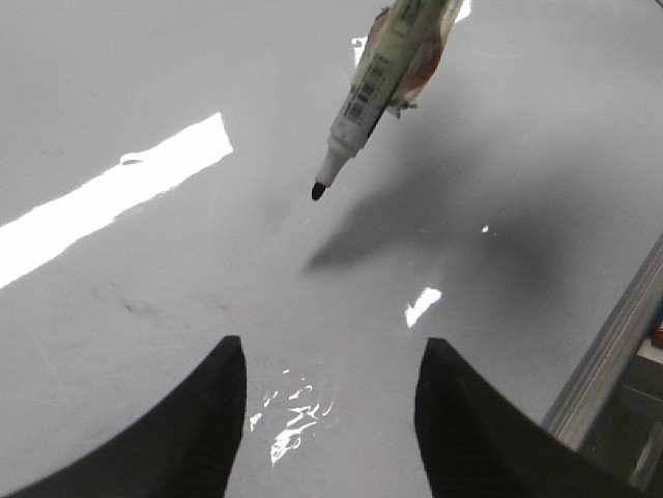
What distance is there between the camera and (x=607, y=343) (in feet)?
0.855

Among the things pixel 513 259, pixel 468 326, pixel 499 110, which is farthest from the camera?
pixel 499 110

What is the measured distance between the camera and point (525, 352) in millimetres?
243

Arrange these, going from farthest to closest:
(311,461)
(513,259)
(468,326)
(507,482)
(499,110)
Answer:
(499,110)
(513,259)
(468,326)
(311,461)
(507,482)

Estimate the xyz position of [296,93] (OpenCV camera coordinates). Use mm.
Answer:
(-18, -69, 264)

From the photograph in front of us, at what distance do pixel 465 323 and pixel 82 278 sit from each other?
164 mm

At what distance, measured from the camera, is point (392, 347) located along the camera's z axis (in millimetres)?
219

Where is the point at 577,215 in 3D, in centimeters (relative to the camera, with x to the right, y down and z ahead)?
(14.6, -0.6, 30.5)

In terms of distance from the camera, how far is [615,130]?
1.169 ft

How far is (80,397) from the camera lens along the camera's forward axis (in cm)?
17.1

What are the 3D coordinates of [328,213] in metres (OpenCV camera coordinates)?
(-0.002, -0.006, 0.238)

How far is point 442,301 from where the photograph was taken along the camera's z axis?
0.784 ft

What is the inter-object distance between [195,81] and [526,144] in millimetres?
196

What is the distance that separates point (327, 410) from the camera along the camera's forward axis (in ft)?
0.648

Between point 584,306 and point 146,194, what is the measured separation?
0.743 ft

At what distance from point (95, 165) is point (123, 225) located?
1.16 inches

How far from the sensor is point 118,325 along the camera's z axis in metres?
0.184

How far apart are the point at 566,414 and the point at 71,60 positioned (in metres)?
0.271

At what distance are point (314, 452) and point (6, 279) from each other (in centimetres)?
12.6

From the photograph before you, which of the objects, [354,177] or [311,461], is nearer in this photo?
[311,461]

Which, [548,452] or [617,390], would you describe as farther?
[617,390]

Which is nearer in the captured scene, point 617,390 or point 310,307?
point 310,307

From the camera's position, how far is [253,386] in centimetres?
19.1
